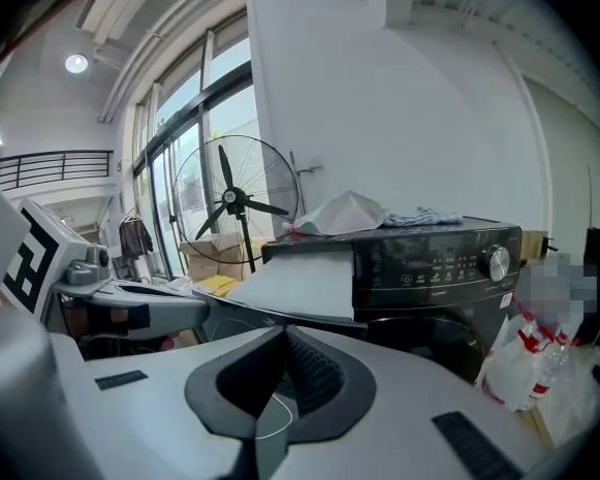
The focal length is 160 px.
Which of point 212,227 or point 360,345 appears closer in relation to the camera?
point 360,345

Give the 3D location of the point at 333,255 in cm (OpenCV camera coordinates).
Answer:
(5.9, 2.7, 27.5)

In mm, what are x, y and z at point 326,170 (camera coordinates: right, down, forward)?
(170, -433, 935)

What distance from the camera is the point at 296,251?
31.0 cm

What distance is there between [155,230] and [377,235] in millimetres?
3192

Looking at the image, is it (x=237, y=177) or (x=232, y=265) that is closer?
(x=237, y=177)

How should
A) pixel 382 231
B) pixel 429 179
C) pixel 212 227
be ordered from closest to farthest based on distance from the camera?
pixel 382 231, pixel 429 179, pixel 212 227

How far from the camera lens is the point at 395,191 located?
0.834 m

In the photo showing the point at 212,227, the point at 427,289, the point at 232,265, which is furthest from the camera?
the point at 212,227

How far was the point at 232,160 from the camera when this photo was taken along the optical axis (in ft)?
2.931

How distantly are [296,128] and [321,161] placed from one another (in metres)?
0.293

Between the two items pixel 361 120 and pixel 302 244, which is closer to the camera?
pixel 302 244

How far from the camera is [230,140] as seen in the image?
31.99 inches

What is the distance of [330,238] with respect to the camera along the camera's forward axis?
0.288 meters

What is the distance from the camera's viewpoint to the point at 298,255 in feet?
0.995

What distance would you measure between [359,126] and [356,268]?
3.155 feet

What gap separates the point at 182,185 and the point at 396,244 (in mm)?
2391

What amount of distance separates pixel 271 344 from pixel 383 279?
0.754 ft

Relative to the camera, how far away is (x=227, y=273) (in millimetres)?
1143

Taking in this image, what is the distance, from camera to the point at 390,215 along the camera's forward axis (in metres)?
0.344

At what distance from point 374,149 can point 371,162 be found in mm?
85

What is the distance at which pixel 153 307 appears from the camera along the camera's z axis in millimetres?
81

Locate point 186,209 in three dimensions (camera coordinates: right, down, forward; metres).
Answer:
(-1.479, -0.427, 1.744)
